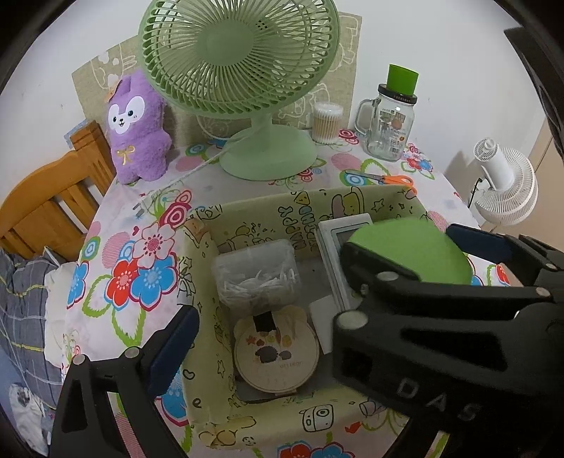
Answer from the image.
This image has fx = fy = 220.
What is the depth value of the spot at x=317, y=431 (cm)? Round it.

7 cm.

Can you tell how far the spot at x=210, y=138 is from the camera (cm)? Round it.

41 cm.

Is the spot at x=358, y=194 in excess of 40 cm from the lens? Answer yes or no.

No.

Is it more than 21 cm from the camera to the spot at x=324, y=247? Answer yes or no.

No.

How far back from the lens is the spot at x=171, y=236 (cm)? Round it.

26 cm.

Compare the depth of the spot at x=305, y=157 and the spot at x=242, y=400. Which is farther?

The spot at x=305, y=157.

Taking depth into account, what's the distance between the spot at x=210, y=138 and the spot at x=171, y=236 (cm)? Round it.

26 cm.

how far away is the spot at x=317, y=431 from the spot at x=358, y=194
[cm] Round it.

17 cm.

